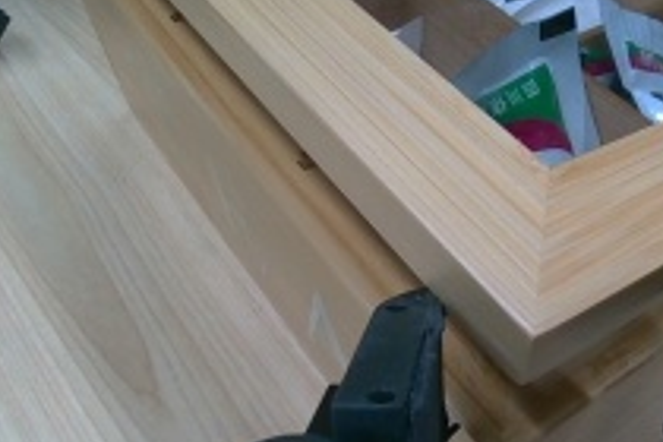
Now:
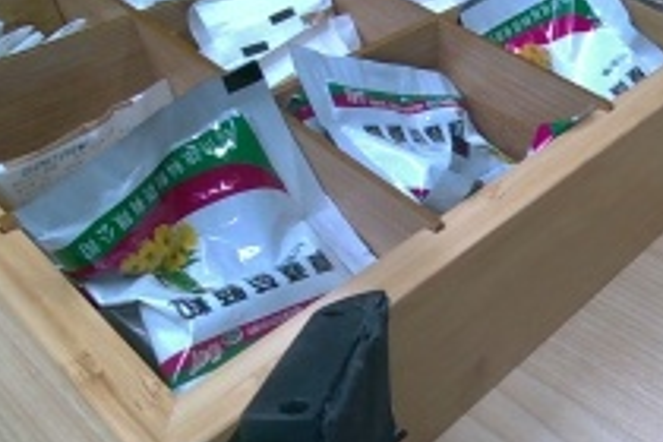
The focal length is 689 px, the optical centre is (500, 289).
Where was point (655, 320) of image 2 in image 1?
out of view
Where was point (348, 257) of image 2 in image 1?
hidden
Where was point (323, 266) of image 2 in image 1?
hidden
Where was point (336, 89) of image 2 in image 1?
[632, 49]
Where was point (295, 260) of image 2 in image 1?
hidden
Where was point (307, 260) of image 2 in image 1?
hidden
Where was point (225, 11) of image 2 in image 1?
out of view
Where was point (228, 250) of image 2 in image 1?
hidden
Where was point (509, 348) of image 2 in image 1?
out of view
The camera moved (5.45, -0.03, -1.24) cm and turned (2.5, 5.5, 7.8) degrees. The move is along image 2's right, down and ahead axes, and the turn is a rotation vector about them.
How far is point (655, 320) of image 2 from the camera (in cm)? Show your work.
Same point in image 1: out of view, so can't triangulate
Depth ≈ 24.4 cm
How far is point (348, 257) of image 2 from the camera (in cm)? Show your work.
Same point in image 1: hidden, so can't triangulate
Depth ≈ 18.8 cm
